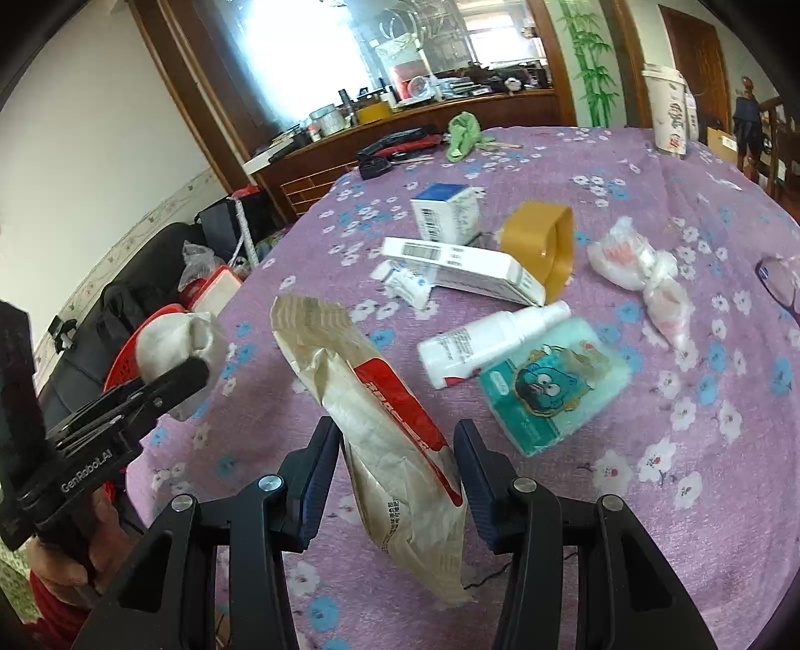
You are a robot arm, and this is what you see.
### I need the width of the white spray bottle. Measure in cm. A rough figure will do.
Best guess: 3 cm.

### What is the true 3D distance from the yellow tape roll at (544, 240) to the teal wipes pack at (555, 385)? Measure in cm. A rough figure will do.
Approximately 8 cm.

